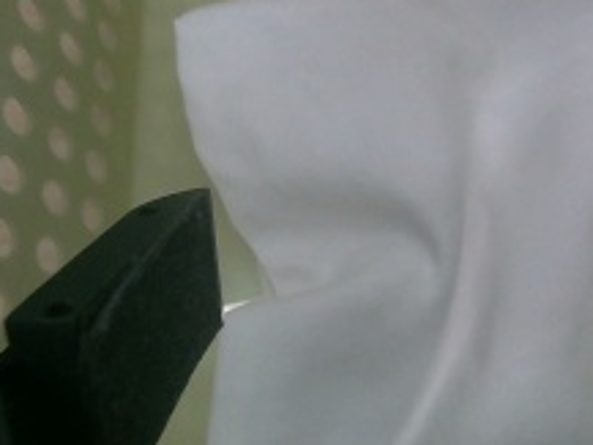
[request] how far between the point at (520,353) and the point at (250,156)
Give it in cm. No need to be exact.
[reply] 9 cm
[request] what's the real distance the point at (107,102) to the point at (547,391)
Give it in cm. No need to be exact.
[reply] 15 cm
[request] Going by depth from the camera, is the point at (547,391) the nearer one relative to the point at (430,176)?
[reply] yes
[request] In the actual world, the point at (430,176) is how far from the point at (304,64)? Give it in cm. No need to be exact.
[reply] 5 cm
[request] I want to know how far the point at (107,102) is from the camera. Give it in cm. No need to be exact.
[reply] 19 cm
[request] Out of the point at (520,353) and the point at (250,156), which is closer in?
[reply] the point at (520,353)
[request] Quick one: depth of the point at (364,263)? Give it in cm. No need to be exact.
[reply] 15 cm
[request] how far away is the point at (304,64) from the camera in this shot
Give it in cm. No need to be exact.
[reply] 17 cm
